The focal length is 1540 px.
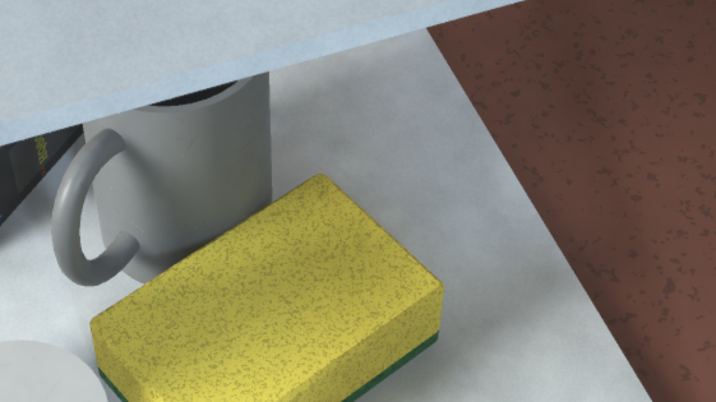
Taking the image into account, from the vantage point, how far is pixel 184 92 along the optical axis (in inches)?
11.06

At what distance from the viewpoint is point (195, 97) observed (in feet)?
2.009

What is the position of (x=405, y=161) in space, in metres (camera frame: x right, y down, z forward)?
(0.020, -0.017, 0.647)

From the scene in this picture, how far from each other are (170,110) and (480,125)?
18.2 centimetres

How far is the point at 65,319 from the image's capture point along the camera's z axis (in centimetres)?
59.2

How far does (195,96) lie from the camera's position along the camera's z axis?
61.2 cm

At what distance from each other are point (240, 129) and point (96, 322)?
0.087 metres

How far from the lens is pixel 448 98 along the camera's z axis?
2.196 ft

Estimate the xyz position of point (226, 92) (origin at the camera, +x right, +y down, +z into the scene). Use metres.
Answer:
(-0.045, -0.037, 0.526)

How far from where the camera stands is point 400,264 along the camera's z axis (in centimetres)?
56.9

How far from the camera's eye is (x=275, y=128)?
2.153 ft

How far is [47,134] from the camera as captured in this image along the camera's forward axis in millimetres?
623
